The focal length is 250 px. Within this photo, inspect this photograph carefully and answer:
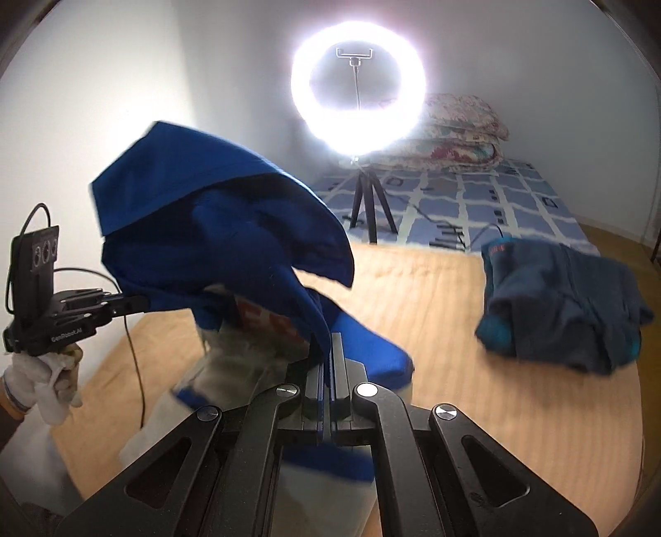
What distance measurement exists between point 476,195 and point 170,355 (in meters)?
0.84

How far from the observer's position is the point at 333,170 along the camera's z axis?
1013mm

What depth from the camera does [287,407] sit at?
0.07 m

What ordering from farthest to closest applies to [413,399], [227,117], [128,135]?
1. [227,117]
2. [128,135]
3. [413,399]

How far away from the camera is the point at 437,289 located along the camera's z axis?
1.242 feet

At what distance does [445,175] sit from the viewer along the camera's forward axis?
78.0cm

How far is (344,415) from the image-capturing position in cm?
7.3

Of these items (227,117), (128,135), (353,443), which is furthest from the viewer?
(227,117)

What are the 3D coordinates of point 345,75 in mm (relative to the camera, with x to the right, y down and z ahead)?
(92, -989, 956)

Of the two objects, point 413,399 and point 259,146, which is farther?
point 259,146

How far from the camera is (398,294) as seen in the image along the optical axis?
1.294 feet

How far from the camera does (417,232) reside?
53.5cm

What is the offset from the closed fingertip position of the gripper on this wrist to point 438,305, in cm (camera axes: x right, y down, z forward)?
(16.5, 0.3, 22.4)

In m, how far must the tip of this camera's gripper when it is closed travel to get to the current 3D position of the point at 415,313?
0.26

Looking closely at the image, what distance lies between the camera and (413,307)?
0.36m

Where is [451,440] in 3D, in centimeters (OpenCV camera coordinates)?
(3.4, 4.4, 5.3)

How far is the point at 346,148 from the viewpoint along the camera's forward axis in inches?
17.10

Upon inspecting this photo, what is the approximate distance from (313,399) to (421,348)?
0.27 meters

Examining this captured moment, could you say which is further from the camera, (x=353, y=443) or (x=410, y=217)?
(x=410, y=217)

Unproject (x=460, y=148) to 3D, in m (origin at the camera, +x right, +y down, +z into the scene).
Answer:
(0.466, -0.454, 0.723)

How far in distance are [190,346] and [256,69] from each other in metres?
0.79

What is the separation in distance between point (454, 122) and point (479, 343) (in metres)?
0.74

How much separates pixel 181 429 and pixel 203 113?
2.231 feet

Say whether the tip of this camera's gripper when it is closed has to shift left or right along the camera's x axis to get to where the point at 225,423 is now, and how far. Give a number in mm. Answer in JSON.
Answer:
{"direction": "left", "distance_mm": 32}

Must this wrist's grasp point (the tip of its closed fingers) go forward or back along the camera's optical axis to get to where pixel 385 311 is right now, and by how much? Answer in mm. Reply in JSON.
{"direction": "forward", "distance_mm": 245}

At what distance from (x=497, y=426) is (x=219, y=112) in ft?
2.70

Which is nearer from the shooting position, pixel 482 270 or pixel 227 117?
pixel 482 270
